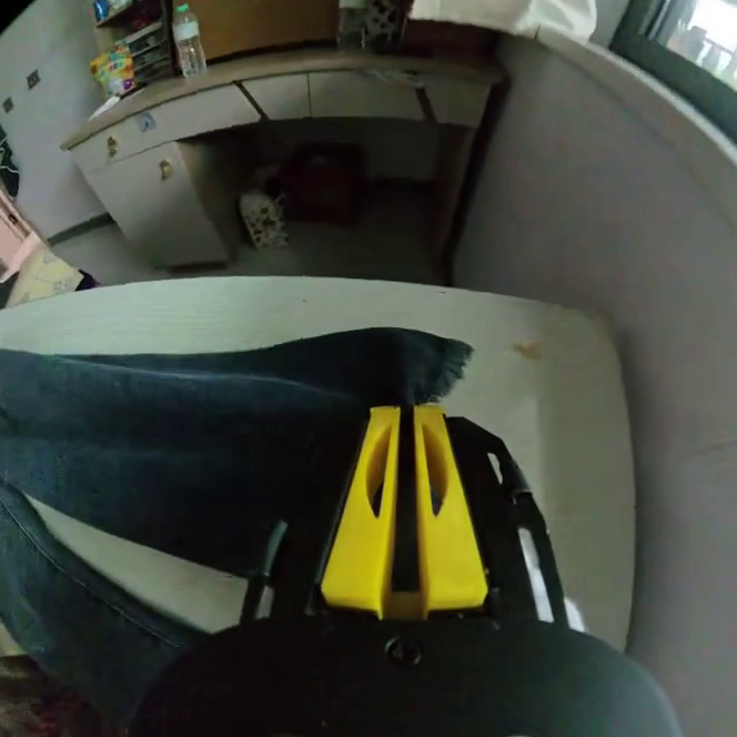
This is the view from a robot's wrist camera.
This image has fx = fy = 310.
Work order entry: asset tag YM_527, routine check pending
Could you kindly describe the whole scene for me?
In the foreground, a black and yellow gripper reaches over a pale tabletop where dark blue denim is spread out. Behind it is a light-coloured desk with drawers, with a clear plastic bottle and a colourful package on top. A plain wall runs along the right side, with part of a window at the upper right.

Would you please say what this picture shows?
A gripper with yellow fingers is at the frayed hem of a pair of dark blue jeans lying on a pale tabletop.

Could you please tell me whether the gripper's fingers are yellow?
Yes, they are yellow.

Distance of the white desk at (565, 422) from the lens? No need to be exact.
21cm.

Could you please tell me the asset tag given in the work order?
The asset tag is YM_527.

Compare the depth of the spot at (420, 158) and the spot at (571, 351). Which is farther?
The spot at (420, 158).

